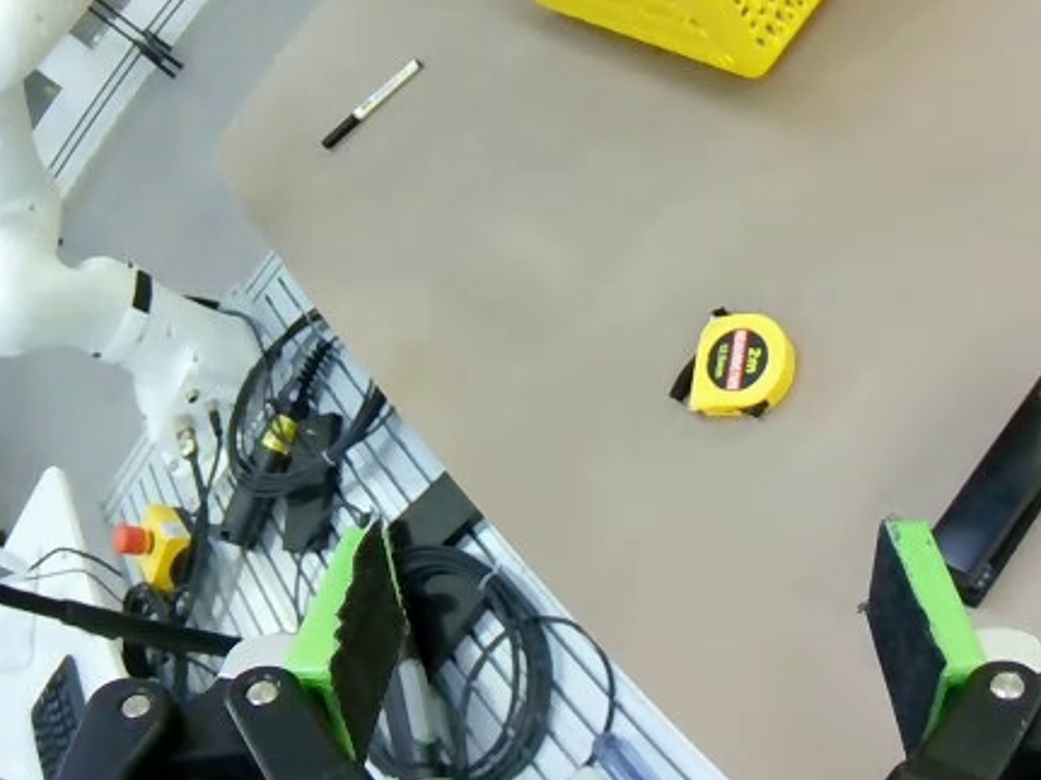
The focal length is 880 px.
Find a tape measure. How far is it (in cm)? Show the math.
Location: (737, 370)
Opposite edges: (717, 414), (768, 318)
Size in pixels = sqrt((768 - 717)**2 + (414 - 318)**2) = 109 px
Physical size ~ 6.3 cm
Depth = focal length * physical size / size in pixels = 880 * 6.3 / 109 = 50.9 cm
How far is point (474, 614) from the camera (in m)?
0.700
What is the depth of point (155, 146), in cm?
359.6
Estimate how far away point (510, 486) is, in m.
0.572
